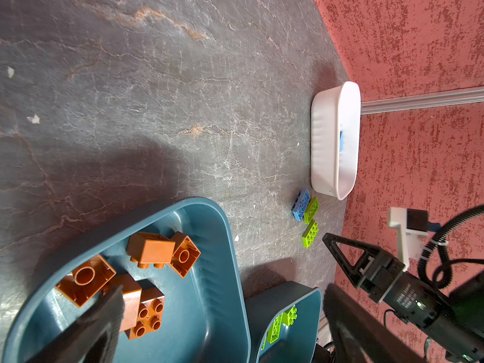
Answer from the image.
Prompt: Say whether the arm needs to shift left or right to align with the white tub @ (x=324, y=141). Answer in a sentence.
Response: The side of the gripper that the white tub @ (x=324, y=141) is on is the right.

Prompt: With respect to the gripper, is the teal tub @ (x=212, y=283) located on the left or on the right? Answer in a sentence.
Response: To bring the tool in line with the teal tub @ (x=212, y=283), nudge it left.

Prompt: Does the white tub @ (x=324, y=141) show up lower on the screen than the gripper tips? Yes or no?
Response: No.

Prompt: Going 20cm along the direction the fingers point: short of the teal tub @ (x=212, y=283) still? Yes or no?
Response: no

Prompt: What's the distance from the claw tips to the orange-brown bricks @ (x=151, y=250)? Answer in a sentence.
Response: The straight-line distance between the gripper tips and the orange-brown bricks @ (x=151, y=250) is 10.8cm.

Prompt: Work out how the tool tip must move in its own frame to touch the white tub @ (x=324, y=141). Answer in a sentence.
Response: The TCP reaches the white tub @ (x=324, y=141) after a tool-frame translation of 22.5cm right, 4.2cm down and 37.3cm forward.

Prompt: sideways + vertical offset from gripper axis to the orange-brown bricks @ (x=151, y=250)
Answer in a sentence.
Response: To line the gripper up with the orange-brown bricks @ (x=151, y=250) in its own frame, it should move 6.3cm left and 4.5cm down.

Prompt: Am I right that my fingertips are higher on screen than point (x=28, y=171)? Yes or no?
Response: No.

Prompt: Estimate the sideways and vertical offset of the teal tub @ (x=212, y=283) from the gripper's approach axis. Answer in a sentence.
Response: Aligning the claw with the teal tub @ (x=212, y=283) in gripper coordinates takes 1.3cm left and 13.4cm down.

